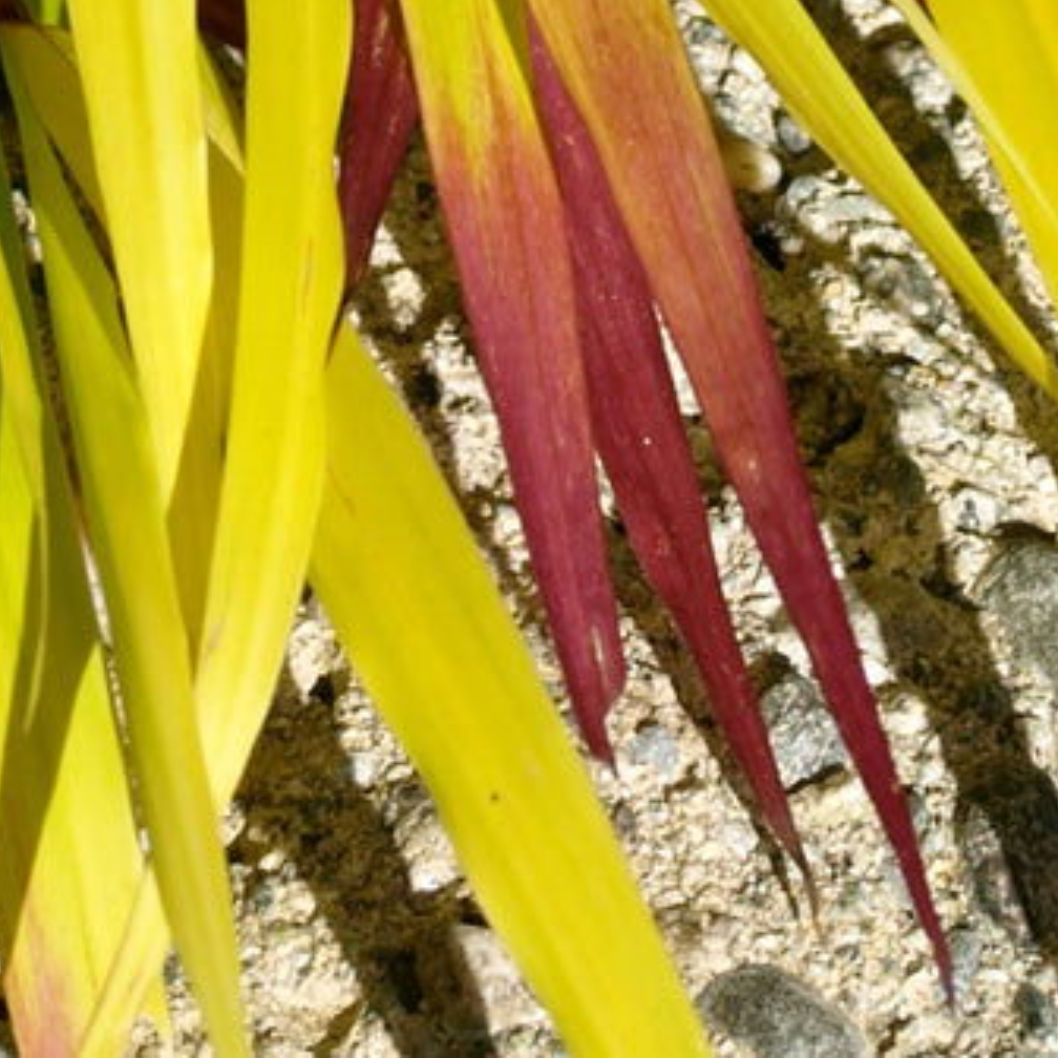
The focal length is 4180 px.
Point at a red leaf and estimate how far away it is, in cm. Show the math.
Location: (653, 445)
Edges: (533, 29), (804, 873)
Size in pixels = √((804 - 533)² + (873 - 29)²) = 886 px
Real size ≈ 7.1 cm
Depth = focal length · real size / size in pixels = 4180 · 7.1 / 886 = 33.5 cm
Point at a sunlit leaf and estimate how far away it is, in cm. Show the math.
Location: (136, 593)
Edges: (33, 121), (231, 1046)
Size in pixels = √((231 - 33)² + (1046 - 121)²) = 946 px
Real size ≈ 6.7 cm
Depth = focal length · real size / size in pixels = 4180 · 6.7 / 946 = 29.6 cm
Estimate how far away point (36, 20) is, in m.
0.38
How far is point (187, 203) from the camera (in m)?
0.31
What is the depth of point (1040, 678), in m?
0.39
